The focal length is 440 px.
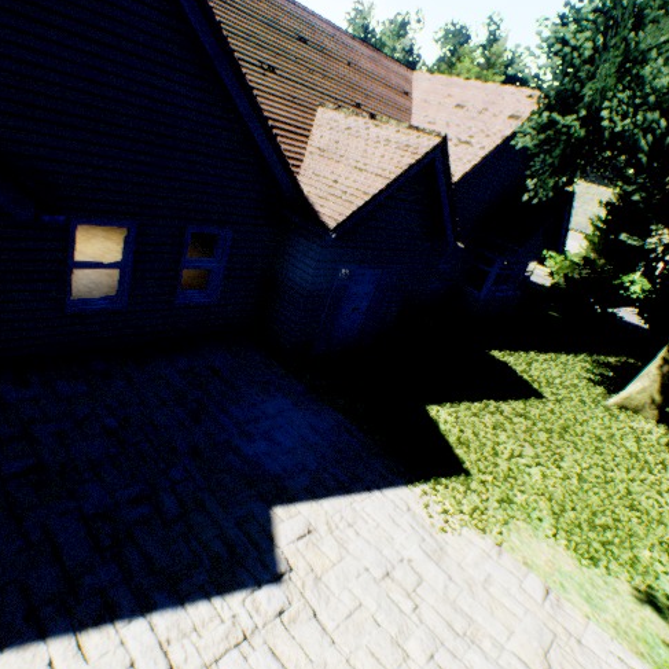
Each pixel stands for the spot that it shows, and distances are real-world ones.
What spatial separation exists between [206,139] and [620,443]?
11.8 m

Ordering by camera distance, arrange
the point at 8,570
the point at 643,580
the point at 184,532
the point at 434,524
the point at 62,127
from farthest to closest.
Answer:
1. the point at 643,580
2. the point at 434,524
3. the point at 62,127
4. the point at 184,532
5. the point at 8,570

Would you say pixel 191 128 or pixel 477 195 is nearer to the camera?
pixel 191 128

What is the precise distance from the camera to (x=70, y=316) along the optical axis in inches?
279

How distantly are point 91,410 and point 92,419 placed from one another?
238 millimetres

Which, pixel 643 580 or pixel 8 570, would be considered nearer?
pixel 8 570

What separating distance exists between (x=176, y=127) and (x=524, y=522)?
28.3 ft

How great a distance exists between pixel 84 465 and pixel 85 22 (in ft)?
18.9

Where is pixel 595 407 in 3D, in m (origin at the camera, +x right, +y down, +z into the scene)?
(7.40, 2.08, 13.30)

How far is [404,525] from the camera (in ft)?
21.6

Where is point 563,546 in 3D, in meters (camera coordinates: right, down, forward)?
(3.63, 3.39, 7.39)

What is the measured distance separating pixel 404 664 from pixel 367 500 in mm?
2268

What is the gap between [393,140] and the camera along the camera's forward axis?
31.4ft

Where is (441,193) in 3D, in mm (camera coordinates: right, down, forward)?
(2421, -3283, 10445)

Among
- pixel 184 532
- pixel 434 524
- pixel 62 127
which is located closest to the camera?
pixel 184 532

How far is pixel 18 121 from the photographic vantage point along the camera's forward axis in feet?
17.7

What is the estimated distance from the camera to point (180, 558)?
4.91m

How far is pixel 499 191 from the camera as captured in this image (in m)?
16.5

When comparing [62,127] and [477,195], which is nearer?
[62,127]

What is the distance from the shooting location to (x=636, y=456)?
1119 centimetres

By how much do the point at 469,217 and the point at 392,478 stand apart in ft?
36.7

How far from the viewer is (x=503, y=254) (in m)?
16.7

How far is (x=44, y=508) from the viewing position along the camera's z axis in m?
4.86
